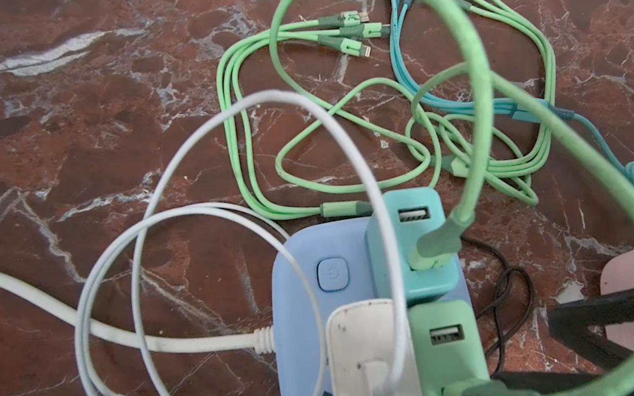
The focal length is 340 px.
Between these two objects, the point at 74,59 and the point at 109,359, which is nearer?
the point at 109,359

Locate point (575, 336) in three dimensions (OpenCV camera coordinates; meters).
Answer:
(0.113, 0.057, 0.131)

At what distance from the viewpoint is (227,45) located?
26.3 centimetres

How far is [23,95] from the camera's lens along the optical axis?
248 millimetres

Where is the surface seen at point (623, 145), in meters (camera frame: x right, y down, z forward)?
(0.229, -0.037, 0.228)

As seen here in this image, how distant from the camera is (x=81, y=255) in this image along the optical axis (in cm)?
20.7

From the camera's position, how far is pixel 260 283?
0.198 m

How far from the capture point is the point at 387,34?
26.7 centimetres

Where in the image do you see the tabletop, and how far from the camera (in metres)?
(37, 54), 0.260 metres

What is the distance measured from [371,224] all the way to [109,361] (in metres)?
0.150

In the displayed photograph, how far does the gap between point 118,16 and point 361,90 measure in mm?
179

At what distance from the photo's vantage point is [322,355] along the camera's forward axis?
0.490ft

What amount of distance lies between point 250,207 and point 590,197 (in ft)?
0.752

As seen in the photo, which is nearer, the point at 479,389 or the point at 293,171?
the point at 479,389

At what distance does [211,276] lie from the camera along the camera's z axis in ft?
0.657

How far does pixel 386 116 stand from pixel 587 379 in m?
0.187

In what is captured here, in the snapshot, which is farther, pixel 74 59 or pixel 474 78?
pixel 74 59

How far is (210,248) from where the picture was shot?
20.7 cm
